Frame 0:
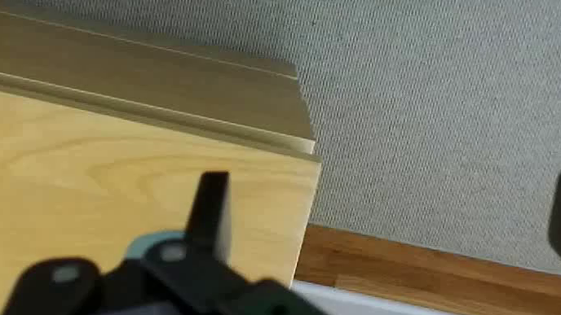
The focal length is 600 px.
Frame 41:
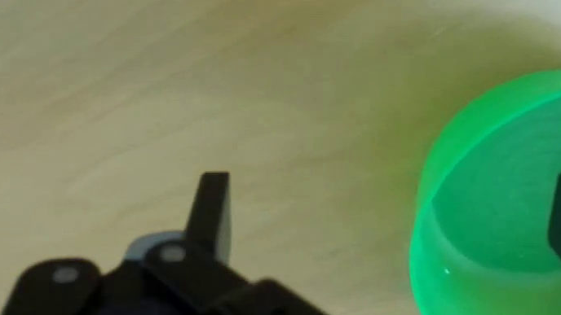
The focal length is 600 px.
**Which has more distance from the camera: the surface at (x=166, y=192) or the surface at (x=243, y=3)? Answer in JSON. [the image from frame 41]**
{"estimate": "surface at (x=166, y=192)"}

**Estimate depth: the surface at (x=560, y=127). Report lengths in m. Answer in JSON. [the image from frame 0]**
{"estimate_m": 1.3}

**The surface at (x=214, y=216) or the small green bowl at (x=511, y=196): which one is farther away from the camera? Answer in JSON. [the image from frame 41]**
{"estimate": "small green bowl at (x=511, y=196)"}

